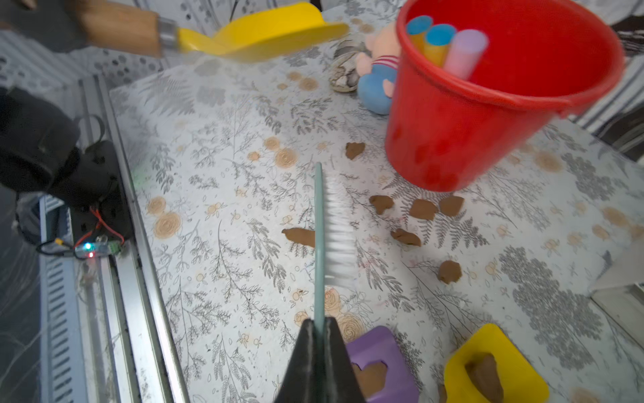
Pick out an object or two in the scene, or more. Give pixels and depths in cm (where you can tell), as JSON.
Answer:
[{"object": "pale green brush", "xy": [319, 216], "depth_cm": 11.7}, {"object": "red bucket", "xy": [453, 139], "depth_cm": 25.1}, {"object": "yellow hand trowel", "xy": [272, 31]}]

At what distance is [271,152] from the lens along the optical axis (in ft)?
1.29

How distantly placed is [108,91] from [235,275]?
1.588ft

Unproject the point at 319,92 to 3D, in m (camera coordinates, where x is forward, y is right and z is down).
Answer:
(0.459, 0.001, -0.206)

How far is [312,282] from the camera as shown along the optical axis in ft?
0.97

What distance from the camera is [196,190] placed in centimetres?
36.1

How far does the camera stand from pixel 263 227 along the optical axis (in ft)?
1.08

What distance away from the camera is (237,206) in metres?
0.35

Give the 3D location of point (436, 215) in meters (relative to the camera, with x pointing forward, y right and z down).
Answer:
(0.334, 0.174, 0.019)

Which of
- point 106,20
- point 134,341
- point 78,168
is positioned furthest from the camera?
point 78,168

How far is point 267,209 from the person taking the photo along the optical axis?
0.34 m

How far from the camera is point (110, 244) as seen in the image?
30.0 cm

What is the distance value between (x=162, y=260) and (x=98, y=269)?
0.08 m

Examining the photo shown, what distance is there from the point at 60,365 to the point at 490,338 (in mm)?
484

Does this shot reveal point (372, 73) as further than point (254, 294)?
Yes

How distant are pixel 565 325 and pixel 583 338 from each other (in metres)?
0.02

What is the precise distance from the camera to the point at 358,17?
584 millimetres

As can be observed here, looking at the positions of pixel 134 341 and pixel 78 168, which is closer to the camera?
pixel 134 341
